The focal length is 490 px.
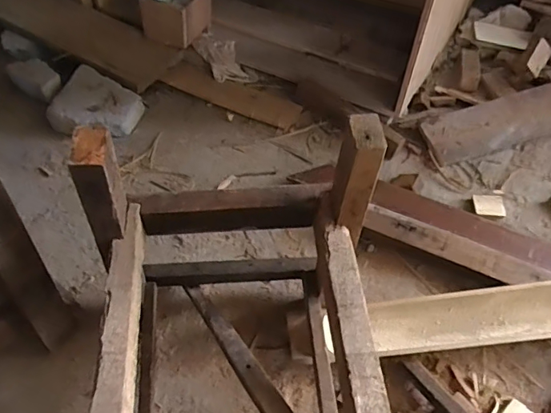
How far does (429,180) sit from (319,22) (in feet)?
1.922

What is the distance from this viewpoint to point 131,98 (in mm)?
1175

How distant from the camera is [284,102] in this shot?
126.2cm

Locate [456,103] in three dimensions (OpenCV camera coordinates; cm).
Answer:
(44.3, -25.1, 127.0)

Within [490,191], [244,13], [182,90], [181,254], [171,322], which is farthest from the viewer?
[244,13]

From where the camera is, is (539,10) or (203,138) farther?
(539,10)

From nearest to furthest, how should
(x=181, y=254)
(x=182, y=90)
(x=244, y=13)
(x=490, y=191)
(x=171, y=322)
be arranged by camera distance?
(x=171, y=322), (x=181, y=254), (x=490, y=191), (x=182, y=90), (x=244, y=13)

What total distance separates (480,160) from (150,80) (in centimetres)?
82.4

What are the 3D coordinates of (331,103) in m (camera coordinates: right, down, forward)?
(0.133, -0.251, 1.235)

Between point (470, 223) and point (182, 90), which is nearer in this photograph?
point (470, 223)

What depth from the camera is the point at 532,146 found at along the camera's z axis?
3.861 feet

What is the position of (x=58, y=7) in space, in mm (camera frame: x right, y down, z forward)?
(-651, -595, 1442)

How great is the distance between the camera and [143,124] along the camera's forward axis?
3.974ft

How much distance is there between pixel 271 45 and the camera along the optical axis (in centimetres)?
133.9

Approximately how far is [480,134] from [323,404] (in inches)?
29.25

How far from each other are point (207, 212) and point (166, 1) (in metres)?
0.879

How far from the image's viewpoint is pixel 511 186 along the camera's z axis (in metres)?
1.098

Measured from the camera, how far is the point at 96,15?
1.443 m

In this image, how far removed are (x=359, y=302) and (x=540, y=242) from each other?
572mm

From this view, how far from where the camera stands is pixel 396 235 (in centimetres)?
94.6

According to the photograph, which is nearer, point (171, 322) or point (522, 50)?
point (171, 322)

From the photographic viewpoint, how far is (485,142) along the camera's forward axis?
1.146 metres

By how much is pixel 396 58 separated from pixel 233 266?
0.735m
